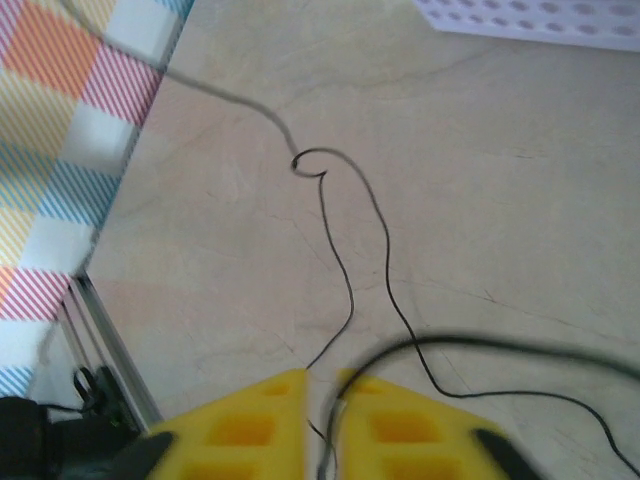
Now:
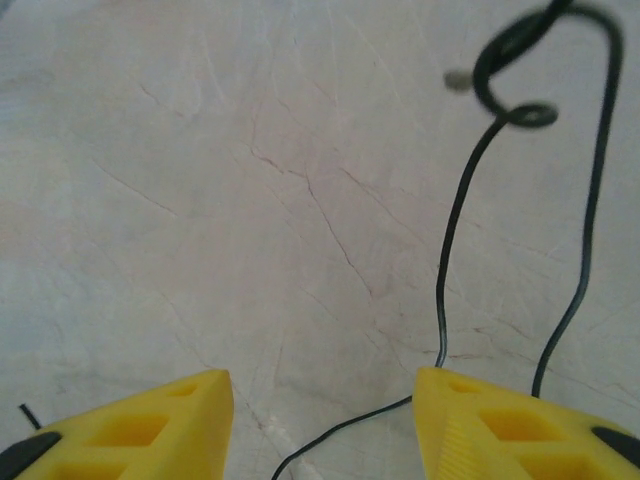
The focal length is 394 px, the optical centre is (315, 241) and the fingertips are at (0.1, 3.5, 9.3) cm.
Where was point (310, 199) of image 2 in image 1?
[296, 230]
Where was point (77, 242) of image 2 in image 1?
[190, 287]
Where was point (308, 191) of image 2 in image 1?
[294, 226]
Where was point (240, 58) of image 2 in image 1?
[252, 164]
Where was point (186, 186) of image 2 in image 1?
[238, 241]
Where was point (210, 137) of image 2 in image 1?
[245, 211]
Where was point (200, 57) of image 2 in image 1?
[233, 168]
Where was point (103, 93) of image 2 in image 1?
[188, 200]
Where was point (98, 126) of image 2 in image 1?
[188, 220]
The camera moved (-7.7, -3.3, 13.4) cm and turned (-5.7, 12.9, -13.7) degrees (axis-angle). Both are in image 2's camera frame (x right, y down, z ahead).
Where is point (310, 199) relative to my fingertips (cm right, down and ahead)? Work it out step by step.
Same point in image 1: (296, 230)
Lens distortion: small
Without the rotation = (296, 230) rotated by (5.7, -12.9, 13.7) degrees = (213, 174)
Disparity in x = 213 − 310 = -97 px
Pixels from centre = 213 − 315 = -102 px
Depth = (focal length × move right − pixels from centre × move ahead) / disparity = (394 × (-7.7) − (-102) × 13.4) / (-97) = (-3033.8 − (-1366.8)) / (-97) = -1667 / (-97) = 17.2 cm
Right of the camera = (x − centre x) × depth / focal length = (310 − 315) × 17.2 / 394 = -0.2 cm
Down from the camera = (y − centre y) × depth / focal length = (199 − 241) × 17.2 / 394 = -1.8 cm
Offset = (right, down, depth) − fingertips = (-0.2, -1.8, 17.2) − (0.1, 3.5, 9.3) = (-0.3, -5.3, 7.9) cm
Would closing now pinch that exact spot? no
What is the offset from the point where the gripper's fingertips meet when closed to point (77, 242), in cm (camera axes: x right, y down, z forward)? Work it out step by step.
Same point in image 1: (190, 287)
Lens distortion: small
Without the rotation = (190, 287) rotated by (5.7, -12.9, 13.7) degrees = (81, 205)
Disparity in y = 205 − 242 = -37 px
Pixels from centre = 205 − 241 = -36 px
Depth = (focal length × move down − pixels from centre × move ahead) / disparity = (394 × (-3.3) − (-36) × 13.4) / (-37) = (-1300.2 − (-482.4)) / (-37) = -817.8 / (-37) = 22.1 cm
Right of the camera ≈ -13.5 cm
Down from the camera ≈ 0.1 cm
Offset = (right, down, depth) − fingertips = (-13.5, 0.1, 22.1) − (0.1, 3.5, 9.3) = (-13.6, -3.4, 12.8) cm
Would closing now pinch that exact spot? no
